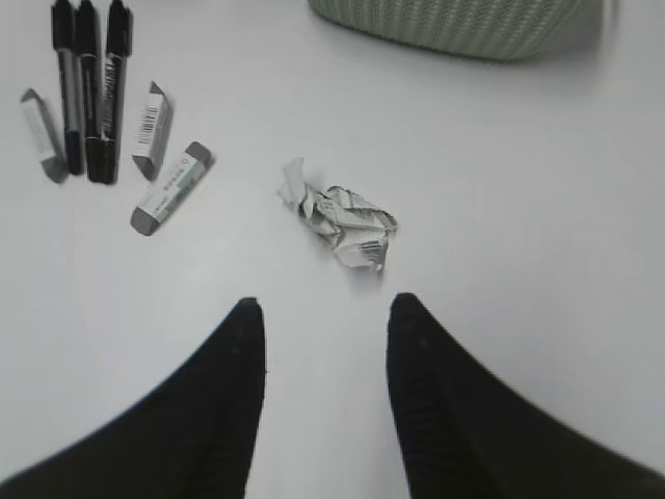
waste paper pixel = 342,220
